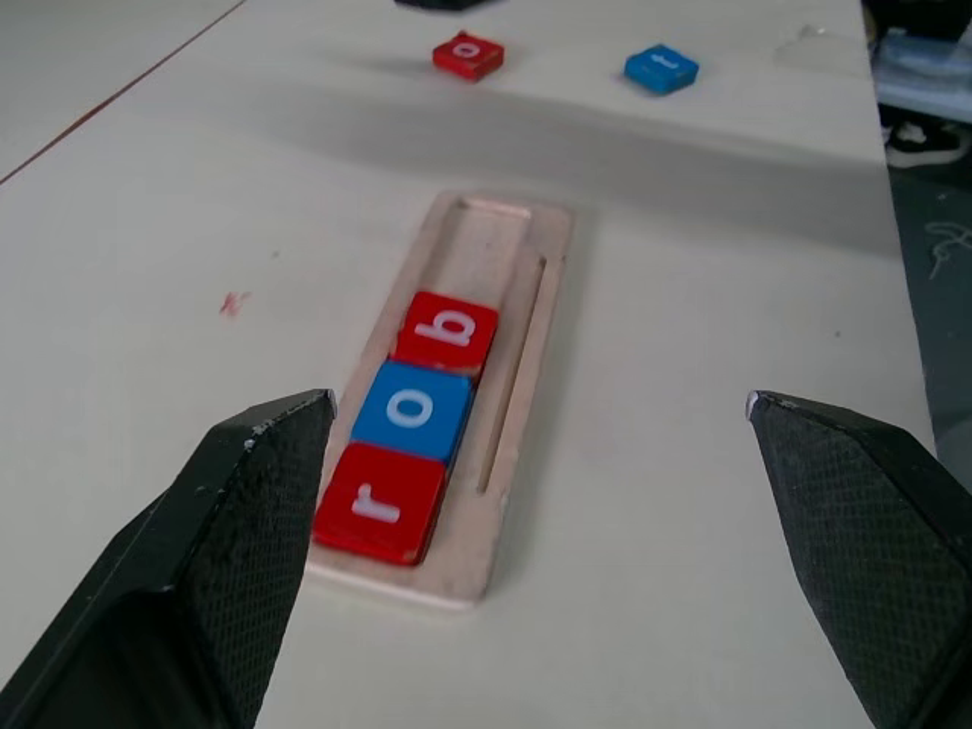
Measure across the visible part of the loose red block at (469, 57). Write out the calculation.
True size ≈ 3.4 cm
Edge pixels: (437, 47), (498, 67)
Size in the image = √((498 − 437)² + (67 − 47)²) = 64 px
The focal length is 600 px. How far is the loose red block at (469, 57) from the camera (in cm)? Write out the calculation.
Distance = focal length × true size ÷ size in the image = 600 × 3.4 ÷ 64 = 31.9 cm
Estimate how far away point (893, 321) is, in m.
0.231
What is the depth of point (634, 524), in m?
0.176
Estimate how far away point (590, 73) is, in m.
0.325
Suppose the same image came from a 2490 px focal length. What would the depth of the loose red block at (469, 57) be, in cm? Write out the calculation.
Distance = focal length × true size ÷ size in the image = 2490 × 3.4 ÷ 64 = 132.3 cm
